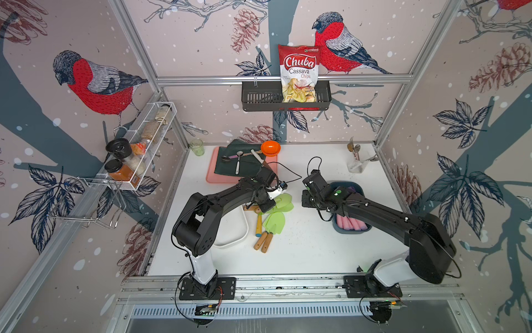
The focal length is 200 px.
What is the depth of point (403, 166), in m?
1.05
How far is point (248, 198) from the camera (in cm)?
63.6
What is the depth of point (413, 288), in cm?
75.1
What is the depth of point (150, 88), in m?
0.94
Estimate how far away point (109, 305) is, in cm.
70.1
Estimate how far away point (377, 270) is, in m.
0.63
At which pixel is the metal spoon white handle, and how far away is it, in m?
(239, 153), 1.171 m
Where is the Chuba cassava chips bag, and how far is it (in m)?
(300, 82), 0.850 m
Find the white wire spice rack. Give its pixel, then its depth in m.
(126, 169), 0.635 m
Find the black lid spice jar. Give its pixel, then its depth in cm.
(122, 148), 63.0 cm
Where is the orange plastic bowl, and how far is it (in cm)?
(269, 148), 117.1 cm
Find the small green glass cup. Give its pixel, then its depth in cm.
(197, 144), 117.9 cm
